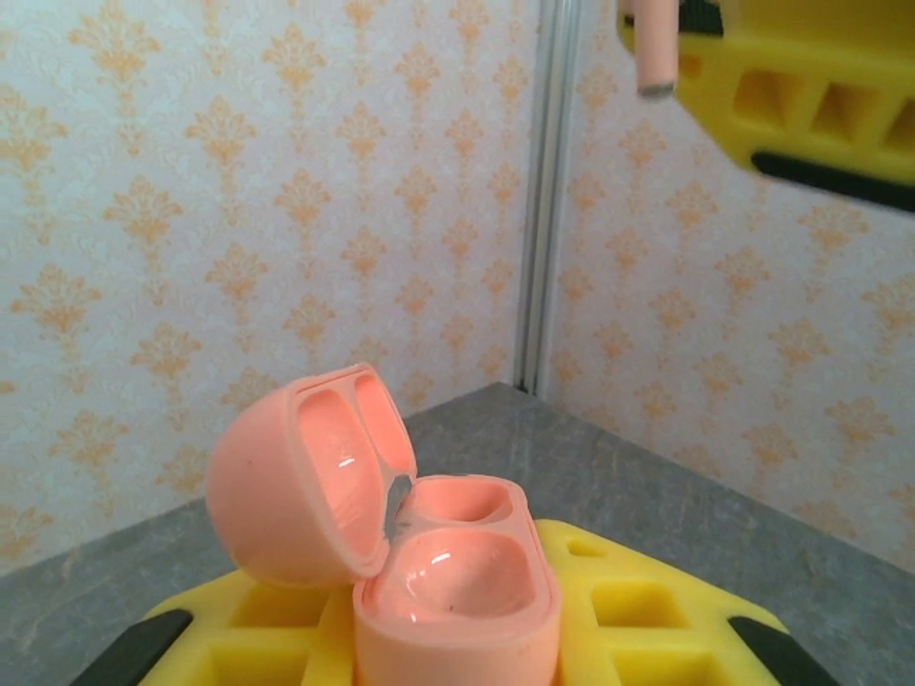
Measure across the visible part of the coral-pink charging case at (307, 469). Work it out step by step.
Actual size: about 2.2 cm
Endpoints: (285, 386), (338, 584)
Apparent size = sqrt((338 - 285)^2 + (584 - 386)^2) = 205 px
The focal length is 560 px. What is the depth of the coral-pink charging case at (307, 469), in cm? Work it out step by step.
Depth = focal length * actual size / apparent size = 560 * 2.2 / 205 = 6.0 cm
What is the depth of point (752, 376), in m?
0.623
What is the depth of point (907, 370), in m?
0.516
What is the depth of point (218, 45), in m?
0.457
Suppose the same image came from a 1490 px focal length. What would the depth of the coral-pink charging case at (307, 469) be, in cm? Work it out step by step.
Depth = focal length * actual size / apparent size = 1490 * 2.2 / 205 = 16.0 cm
